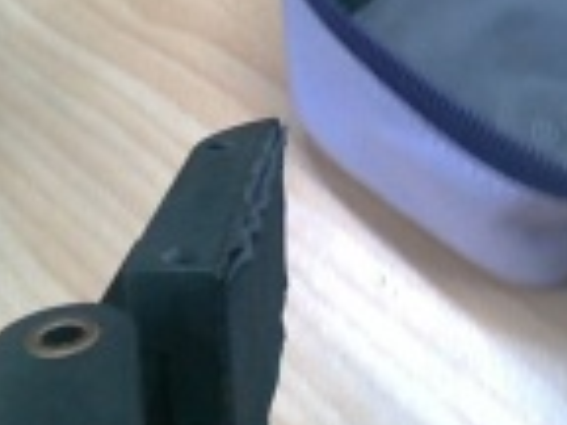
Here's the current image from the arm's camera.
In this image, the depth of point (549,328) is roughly 17.6 centimetres.
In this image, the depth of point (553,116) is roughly 19.6 centimetres.
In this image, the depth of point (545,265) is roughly 17.3 centimetres.
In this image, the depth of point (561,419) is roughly 16.5 centimetres.
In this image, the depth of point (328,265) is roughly 19.8 centimetres.
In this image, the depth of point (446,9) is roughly 21.6 centimetres.
